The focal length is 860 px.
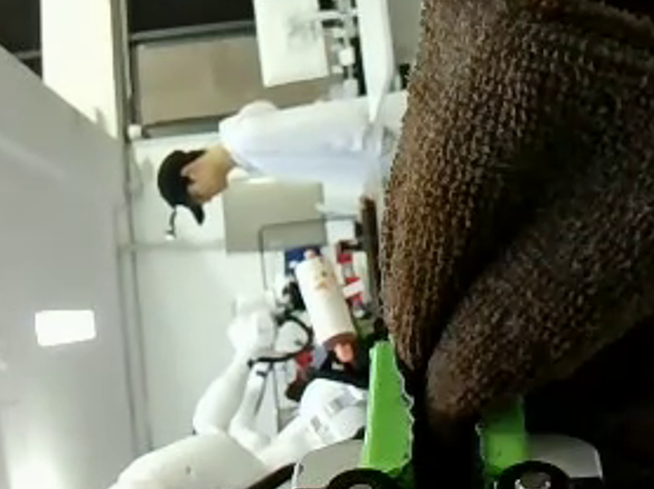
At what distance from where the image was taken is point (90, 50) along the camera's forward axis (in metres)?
5.642

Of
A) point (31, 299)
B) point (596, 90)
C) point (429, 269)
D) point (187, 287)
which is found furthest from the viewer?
point (187, 287)

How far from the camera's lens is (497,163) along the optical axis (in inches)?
4.51

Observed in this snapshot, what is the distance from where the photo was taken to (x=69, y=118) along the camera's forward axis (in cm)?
496.8

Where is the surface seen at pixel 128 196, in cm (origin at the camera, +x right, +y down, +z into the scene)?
(-135.1, -31.6, 574.1)

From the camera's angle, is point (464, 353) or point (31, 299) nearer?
point (464, 353)

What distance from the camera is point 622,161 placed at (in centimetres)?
10.8

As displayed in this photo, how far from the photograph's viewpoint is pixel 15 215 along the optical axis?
392.4 cm

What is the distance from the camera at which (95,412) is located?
4.691m

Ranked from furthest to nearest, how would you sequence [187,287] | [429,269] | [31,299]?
1. [187,287]
2. [31,299]
3. [429,269]

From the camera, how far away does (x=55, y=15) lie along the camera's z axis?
5.627 metres

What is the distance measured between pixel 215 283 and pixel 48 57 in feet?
6.372

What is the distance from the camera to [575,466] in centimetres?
11.2

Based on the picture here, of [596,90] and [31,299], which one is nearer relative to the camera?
[596,90]

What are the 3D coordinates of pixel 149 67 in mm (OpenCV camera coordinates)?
(-1266, -1257, 5943)

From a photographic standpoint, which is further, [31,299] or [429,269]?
[31,299]

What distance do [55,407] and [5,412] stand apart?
59.6 cm

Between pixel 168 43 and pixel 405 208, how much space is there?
19.993ft

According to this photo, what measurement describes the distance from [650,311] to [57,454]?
425.2cm

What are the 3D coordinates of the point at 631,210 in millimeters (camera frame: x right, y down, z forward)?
(41, -4, 110)

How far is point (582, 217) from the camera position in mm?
113

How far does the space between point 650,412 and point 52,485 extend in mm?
4140

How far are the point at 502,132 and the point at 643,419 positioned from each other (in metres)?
0.057
